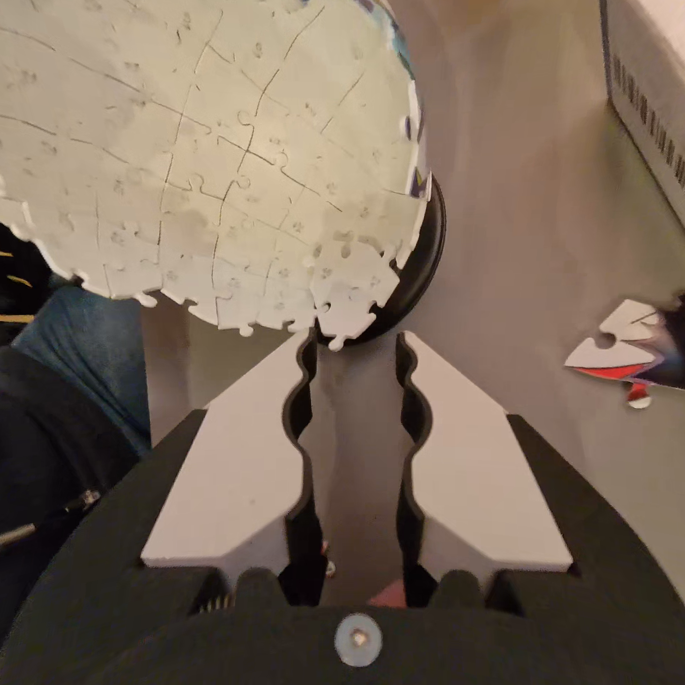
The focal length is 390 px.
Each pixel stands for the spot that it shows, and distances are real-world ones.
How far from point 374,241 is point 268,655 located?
14.4 cm

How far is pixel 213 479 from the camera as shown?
0.075 meters

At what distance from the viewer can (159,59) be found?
15.6 cm

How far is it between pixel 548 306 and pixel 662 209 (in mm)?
40

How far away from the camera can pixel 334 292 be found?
168mm

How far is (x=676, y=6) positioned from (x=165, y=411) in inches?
10.53

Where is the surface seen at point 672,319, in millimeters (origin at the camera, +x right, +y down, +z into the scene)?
(92, -6, 106)

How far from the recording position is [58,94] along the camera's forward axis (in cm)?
14.1

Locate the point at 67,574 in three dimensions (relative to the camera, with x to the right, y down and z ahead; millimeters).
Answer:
(-42, 36, 59)

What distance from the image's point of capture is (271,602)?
54mm

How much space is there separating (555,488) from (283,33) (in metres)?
0.170

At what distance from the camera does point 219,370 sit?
22.3 centimetres

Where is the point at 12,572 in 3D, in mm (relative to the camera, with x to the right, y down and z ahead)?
(-168, 119, 196)

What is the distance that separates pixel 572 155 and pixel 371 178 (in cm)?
7.3

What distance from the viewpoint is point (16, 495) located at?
22.6 cm

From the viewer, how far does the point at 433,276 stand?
15.4 cm

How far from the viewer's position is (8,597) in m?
0.189
